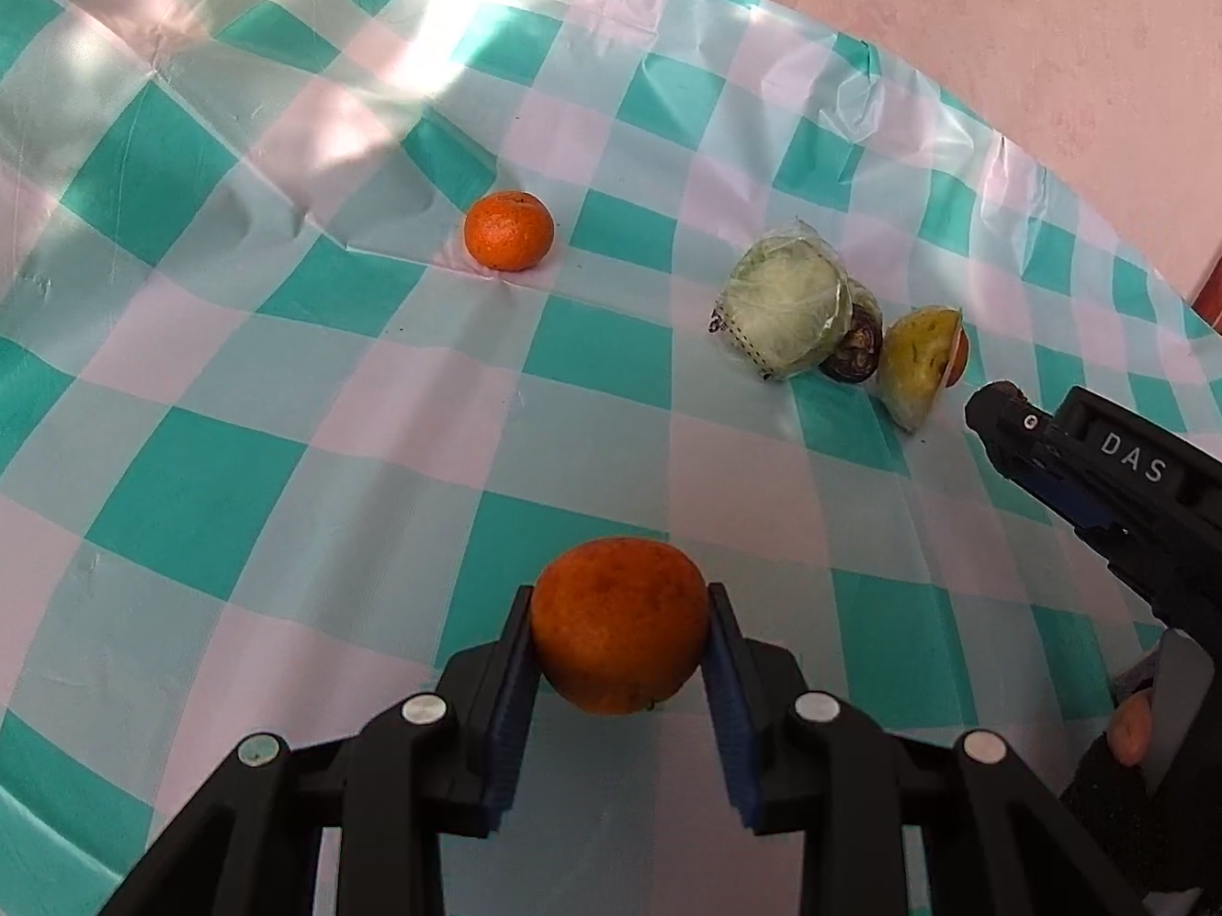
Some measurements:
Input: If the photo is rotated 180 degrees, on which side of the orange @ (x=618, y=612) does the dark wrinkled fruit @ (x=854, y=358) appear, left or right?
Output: left
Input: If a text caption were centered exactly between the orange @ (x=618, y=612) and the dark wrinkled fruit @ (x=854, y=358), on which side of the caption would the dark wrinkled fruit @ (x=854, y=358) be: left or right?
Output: right
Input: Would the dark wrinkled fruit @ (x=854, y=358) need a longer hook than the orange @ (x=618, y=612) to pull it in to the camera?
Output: yes
